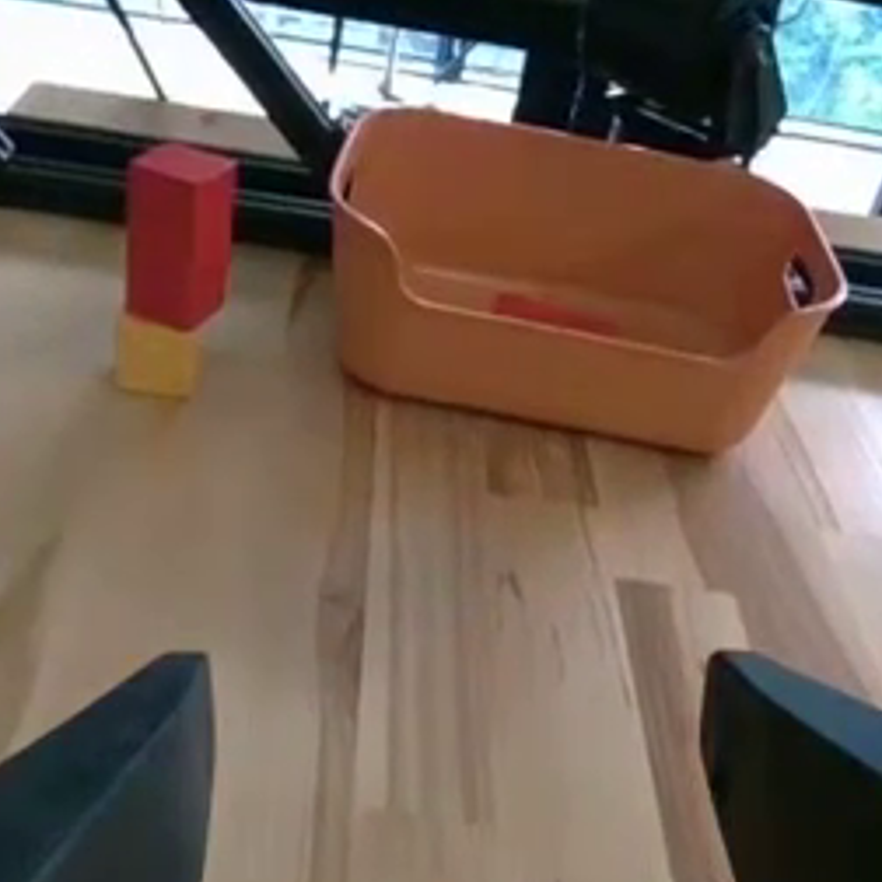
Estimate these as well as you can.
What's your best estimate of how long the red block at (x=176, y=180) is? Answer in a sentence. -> The actual length of the red block at (x=176, y=180) is close to 6.7 centimetres.
